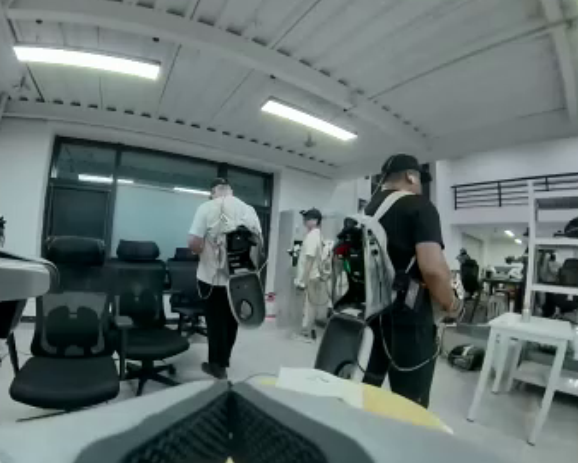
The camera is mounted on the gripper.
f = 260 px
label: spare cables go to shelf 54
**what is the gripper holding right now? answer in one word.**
nothing

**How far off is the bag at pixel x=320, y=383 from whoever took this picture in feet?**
Its depth is about 2 feet.

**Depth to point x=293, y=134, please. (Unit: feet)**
It's roughly 12 feet from the lens.

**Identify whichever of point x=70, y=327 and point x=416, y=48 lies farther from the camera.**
Point x=416, y=48.

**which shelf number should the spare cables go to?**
shelf 54

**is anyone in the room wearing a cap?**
yes, there are people wearing dark caps.

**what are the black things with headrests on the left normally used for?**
they're office chairs, used for sitting on.

